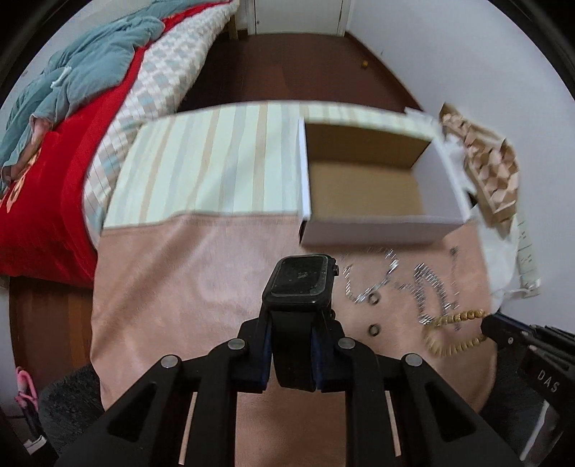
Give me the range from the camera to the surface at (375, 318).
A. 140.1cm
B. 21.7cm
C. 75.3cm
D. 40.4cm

B

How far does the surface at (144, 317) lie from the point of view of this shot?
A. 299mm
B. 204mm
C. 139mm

B

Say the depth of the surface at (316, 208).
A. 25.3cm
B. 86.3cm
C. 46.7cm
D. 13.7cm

A

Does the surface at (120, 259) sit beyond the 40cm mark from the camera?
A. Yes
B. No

B

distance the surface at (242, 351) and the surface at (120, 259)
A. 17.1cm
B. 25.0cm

B

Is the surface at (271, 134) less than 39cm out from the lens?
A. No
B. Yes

B

